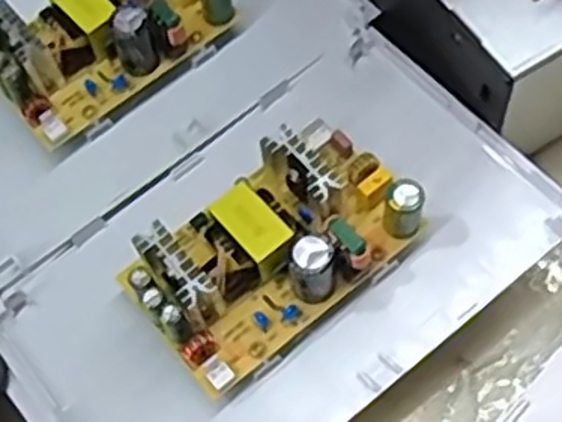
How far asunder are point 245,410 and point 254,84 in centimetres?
13.9

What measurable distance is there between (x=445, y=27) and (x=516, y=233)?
0.08 m

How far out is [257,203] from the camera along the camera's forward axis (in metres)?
0.30

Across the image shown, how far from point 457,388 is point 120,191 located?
0.502 ft

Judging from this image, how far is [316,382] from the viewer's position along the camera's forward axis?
0.995ft

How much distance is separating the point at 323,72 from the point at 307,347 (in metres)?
0.12

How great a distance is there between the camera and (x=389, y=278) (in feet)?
1.04

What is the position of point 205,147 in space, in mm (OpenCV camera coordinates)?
(-31, -26, 352)

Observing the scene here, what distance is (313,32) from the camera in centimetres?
37.4

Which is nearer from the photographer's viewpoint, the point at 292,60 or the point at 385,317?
the point at 385,317

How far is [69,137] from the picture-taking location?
34.5cm

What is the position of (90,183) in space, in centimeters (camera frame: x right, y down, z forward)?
(-7.6, -1.1, 34.4)

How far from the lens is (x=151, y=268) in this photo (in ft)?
0.96

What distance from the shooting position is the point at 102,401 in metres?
0.30

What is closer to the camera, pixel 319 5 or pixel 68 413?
pixel 68 413

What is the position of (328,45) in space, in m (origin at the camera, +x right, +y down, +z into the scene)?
(0.020, -0.069, 0.368)

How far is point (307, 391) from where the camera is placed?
0.991ft

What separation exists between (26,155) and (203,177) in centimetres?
7.6

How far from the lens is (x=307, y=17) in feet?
1.24

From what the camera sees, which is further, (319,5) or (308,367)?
(319,5)

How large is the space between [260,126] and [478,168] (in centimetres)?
8.7
